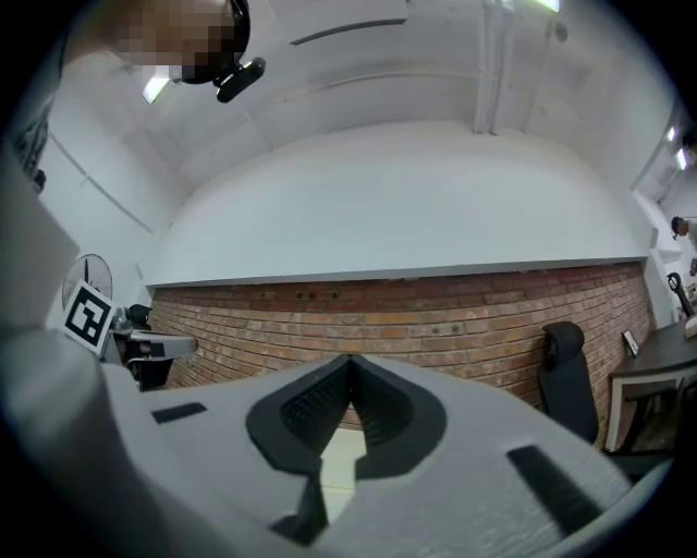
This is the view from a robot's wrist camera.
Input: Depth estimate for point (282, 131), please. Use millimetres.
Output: 1400
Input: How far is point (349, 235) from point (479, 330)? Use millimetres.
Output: 708
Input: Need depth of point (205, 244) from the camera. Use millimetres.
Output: 1061
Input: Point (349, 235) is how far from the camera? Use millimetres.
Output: 745
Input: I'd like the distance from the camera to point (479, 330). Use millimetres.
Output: 561
